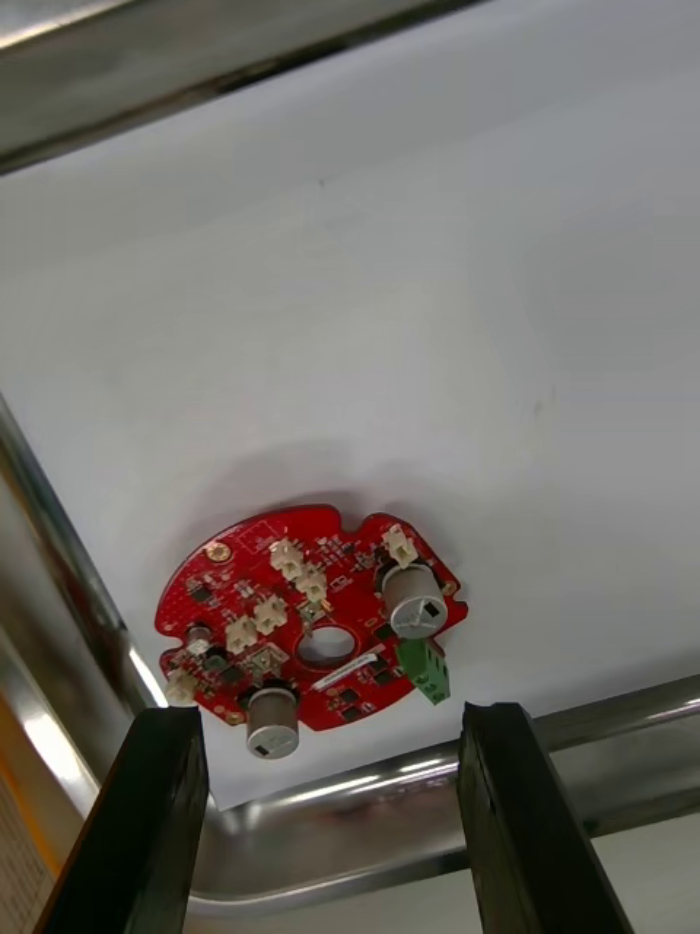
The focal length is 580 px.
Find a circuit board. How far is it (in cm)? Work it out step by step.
Position in the image: (244, 607)
Opposite edges: (161, 666), (449, 570)
Size in the image = √((449 − 161)² + (666 − 570)²) = 304 px
True size ≈ 9.2 cm
Depth = focal length × true size ÷ size in the image = 580 × 9.2 ÷ 304 = 17.6 cm
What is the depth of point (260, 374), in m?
0.16
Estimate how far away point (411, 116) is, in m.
0.14
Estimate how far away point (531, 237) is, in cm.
14.7
